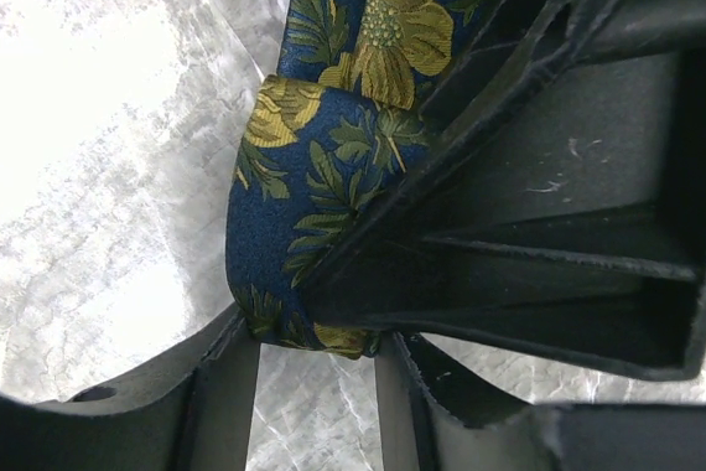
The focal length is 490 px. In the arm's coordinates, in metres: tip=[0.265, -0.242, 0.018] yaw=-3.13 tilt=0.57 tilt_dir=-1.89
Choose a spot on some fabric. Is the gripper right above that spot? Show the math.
Fabric: at (378, 24)
Going straight down, the gripper lands at: (319, 307)
Error right in the image ≈ 0.014 m
Error up in the image ≈ 0.080 m
Image right, in the arm's axes = (cos(yaw), sin(yaw)) = (cos(-3.13), sin(-3.13)) = (-1.000, -0.012)
Image up, in the arm's axes = (-sin(yaw), cos(yaw)) = (0.012, -1.000)
Move = error right × image right + error up × image up = 0.014 × (-1.000, -0.012) + 0.080 × (0.012, -1.000) = (-0.013, -0.080) m
Goal = tip + move = (0.265, -0.242) + (-0.013, -0.080) = (0.252, -0.322) m
Distance to move = √((-0.013)² + (-0.080)²) = 0.081 m
Lined up (within 0.02 m)? 0.081 ≥ 0.02, so no
